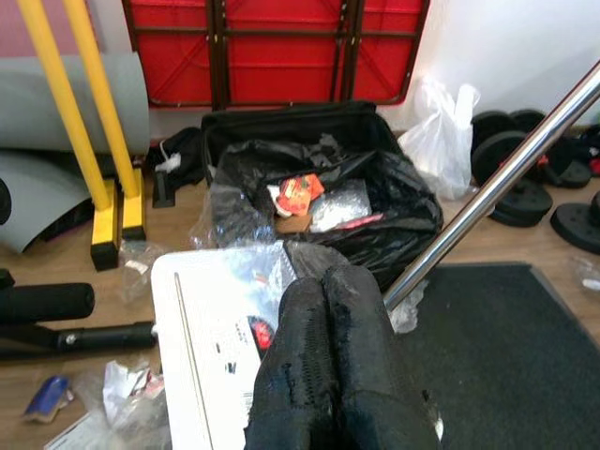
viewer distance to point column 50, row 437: 64 cm
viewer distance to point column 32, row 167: 93 cm
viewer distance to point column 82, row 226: 104 cm
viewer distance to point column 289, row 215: 91 cm
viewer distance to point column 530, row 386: 79 cm
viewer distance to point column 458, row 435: 70 cm
